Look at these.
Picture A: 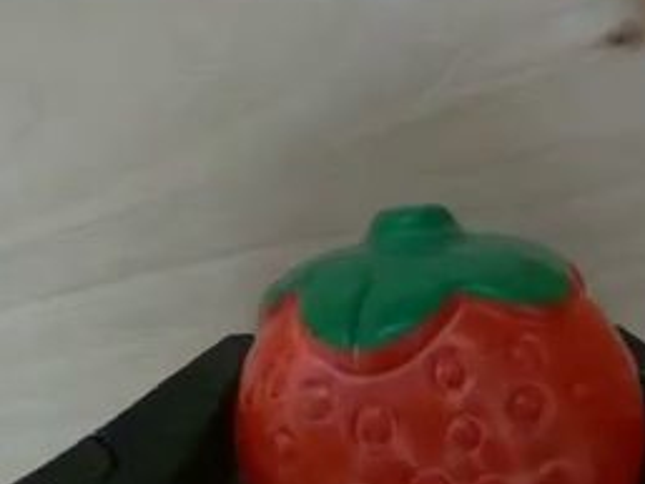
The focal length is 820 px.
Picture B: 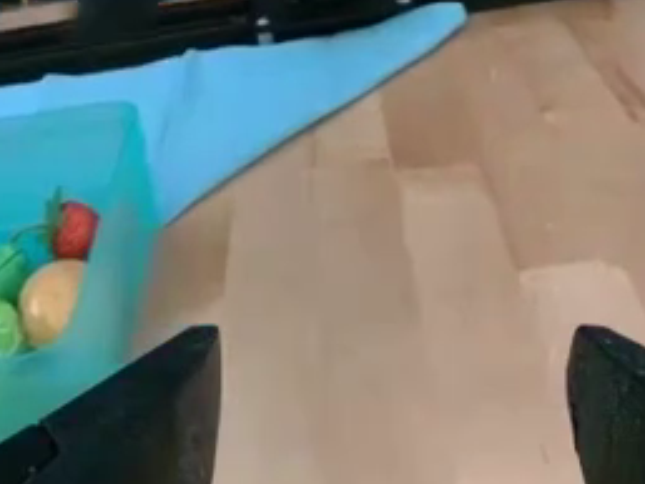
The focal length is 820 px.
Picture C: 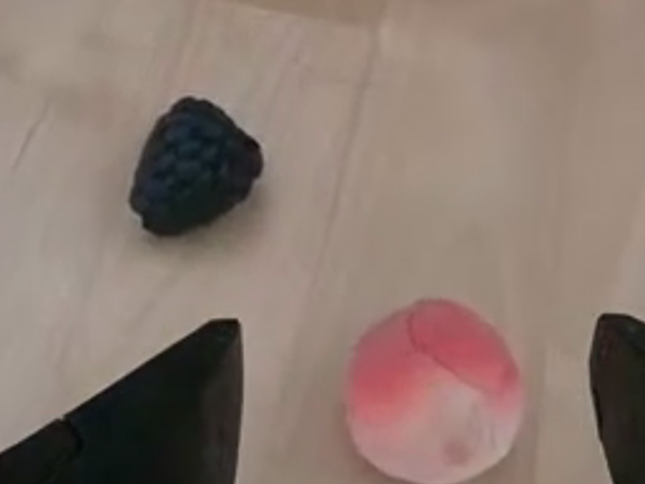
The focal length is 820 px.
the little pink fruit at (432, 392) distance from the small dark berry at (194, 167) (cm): 5.9
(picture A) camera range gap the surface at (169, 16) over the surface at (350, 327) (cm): 3.3
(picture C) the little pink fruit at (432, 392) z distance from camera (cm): 13.6
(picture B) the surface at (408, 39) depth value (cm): 57.3
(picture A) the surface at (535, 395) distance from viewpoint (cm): 7.0
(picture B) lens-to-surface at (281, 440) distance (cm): 32.0
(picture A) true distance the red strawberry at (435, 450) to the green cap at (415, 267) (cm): 1.8
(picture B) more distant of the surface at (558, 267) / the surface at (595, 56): surface at (595, 56)
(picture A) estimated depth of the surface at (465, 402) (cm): 7.0
